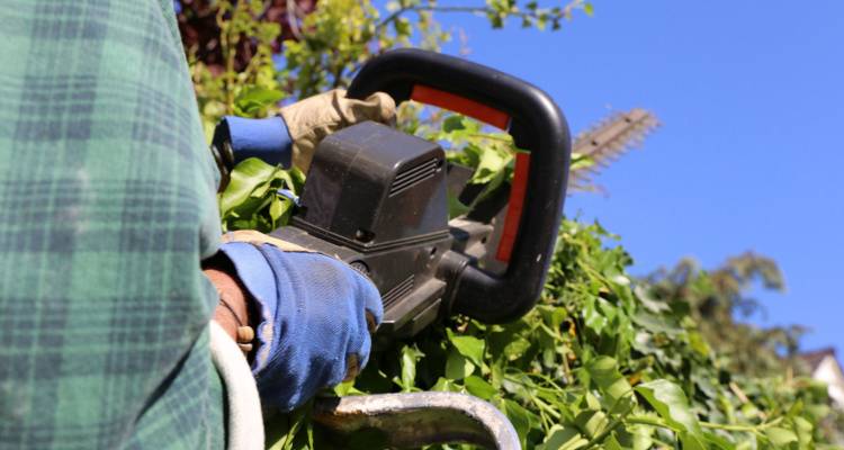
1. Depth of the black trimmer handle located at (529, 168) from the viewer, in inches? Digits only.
55.8
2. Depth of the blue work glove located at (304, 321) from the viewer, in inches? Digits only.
42.6
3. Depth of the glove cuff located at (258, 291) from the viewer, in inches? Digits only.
41.6
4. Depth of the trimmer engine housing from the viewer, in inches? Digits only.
50.7
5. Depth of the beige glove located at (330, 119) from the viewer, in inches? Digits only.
55.9
